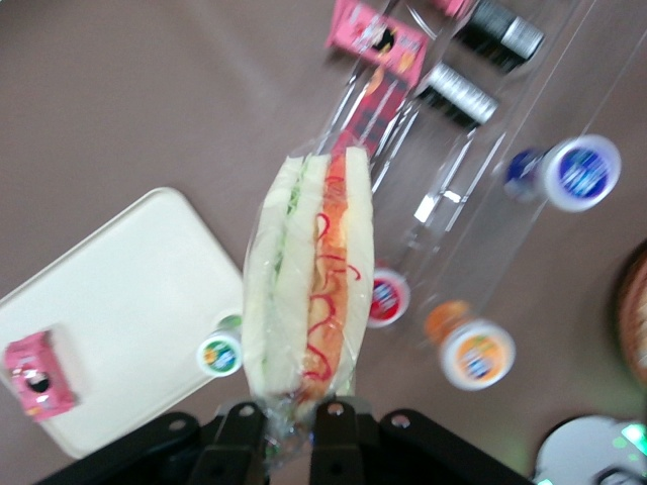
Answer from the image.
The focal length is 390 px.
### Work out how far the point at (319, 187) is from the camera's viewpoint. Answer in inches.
Approx. 6.9in.

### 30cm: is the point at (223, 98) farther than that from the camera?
Yes.

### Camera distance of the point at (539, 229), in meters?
Approx. 0.548m.

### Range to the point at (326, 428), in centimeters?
Approx. 10.0cm.

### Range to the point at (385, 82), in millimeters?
Approx. 407mm.

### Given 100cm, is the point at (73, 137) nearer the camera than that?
Yes.

